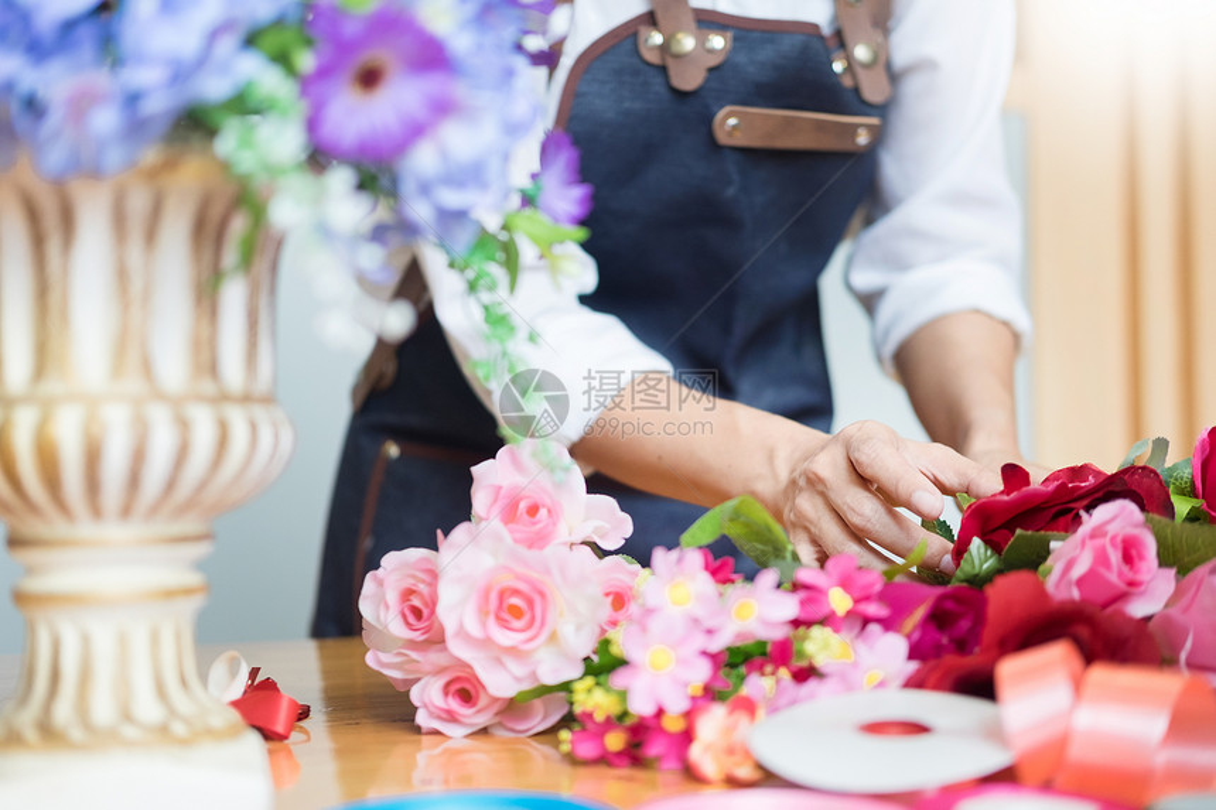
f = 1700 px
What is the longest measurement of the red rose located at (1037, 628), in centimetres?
Probably 12.7 cm.
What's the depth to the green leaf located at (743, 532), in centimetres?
It's about 98.6 cm away.
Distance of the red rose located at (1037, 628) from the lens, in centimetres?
I'd say 87.0 cm.
